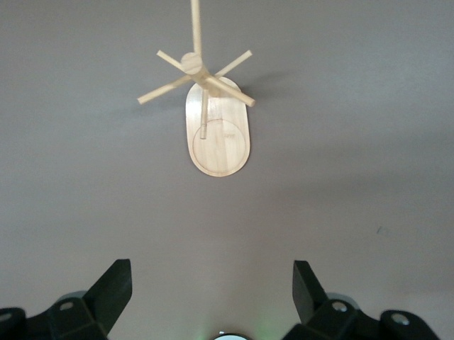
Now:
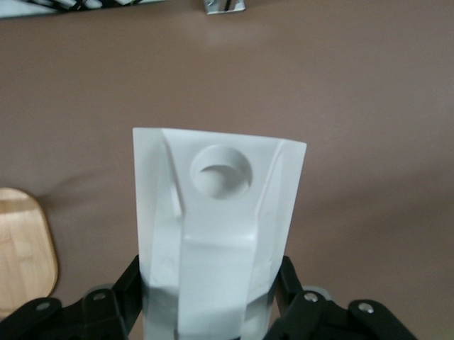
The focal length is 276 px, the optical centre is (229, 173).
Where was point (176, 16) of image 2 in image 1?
out of view
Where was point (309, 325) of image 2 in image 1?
on the gripper
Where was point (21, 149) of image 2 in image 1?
[234, 44]
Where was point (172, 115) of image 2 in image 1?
[365, 25]
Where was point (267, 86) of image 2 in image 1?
out of view
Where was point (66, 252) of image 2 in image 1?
[257, 136]
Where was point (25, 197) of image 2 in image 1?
[235, 86]
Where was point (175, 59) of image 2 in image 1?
out of view
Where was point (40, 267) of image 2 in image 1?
[238, 144]
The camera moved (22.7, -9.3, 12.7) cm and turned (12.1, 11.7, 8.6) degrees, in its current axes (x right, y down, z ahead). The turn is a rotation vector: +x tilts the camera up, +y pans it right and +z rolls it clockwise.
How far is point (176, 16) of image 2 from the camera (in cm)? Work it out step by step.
In image 1: out of view, so can't triangulate
Estimated depth ≈ 54.5 cm
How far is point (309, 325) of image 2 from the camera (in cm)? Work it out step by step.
In image 1: it moves with the camera, so can't triangulate
Estimated depth ≈ 9.1 cm
